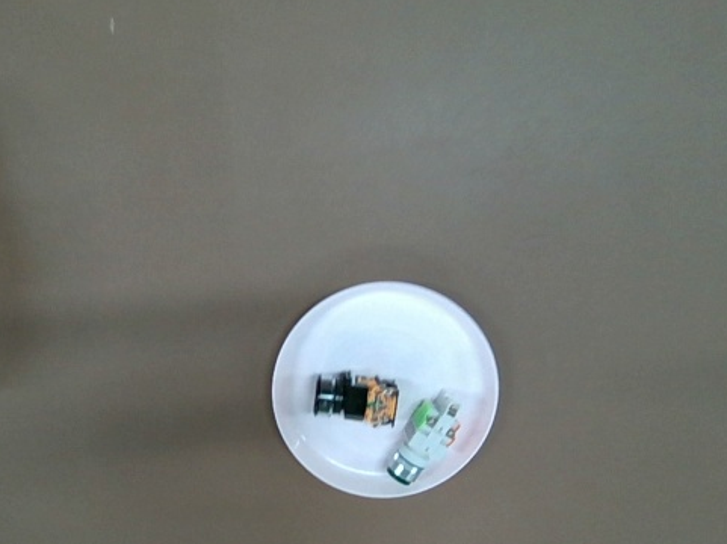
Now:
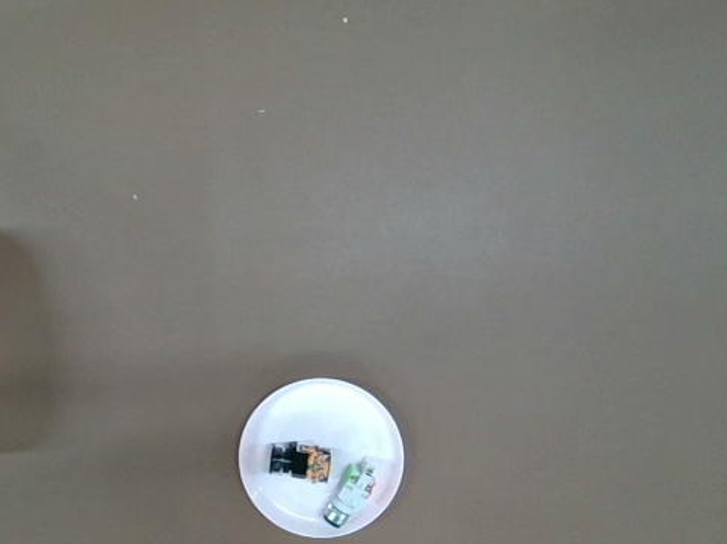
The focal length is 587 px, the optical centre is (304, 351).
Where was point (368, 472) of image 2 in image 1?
[451, 411]
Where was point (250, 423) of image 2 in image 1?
[286, 347]
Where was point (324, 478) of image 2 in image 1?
[389, 420]
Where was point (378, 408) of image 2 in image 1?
[463, 323]
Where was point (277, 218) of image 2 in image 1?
[319, 50]
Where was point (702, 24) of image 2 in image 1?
out of view
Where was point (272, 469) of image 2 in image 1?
[318, 408]
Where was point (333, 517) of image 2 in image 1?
[400, 471]
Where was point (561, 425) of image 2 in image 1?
[718, 343]
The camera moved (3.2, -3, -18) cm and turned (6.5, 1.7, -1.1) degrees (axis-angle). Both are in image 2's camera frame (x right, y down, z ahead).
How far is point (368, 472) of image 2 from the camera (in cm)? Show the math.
Match in image 1: (451, 411)
Lens distortion: small
Without the rotation = (451, 411) rotated by (-6.5, -1.7, 1.1) degrees = (433, 481)
Shift in x = 433 - 368 = 65 px
Pixels from centre = 433 - 304 = 129 px
Depth = (focal length * move right - pixels from centre * move ahead) / shift = (587 * 3.2 - 129 * (-18)) / 65 = (1878.4 - (-2322)) / 65 = 4200.4 / 65 = 64.6 cm
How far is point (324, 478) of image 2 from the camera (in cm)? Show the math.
Match in image 1: (389, 420)
Lens distortion: small
Without the rotation = (389, 420) rotated by (-6.5, -1.7, 1.1) degrees = (371, 490)
Shift in x = 371 - 324 = 47 px
Pixels from centre = 371 - 304 = 67 px
Depth = (focal length * move right - pixels from centre * move ahead) / shift = (587 * 3.2 - 67 * (-18)) / 47 = (1878.4 - (-1206)) / 47 = 3084.4 / 47 = 65.6 cm
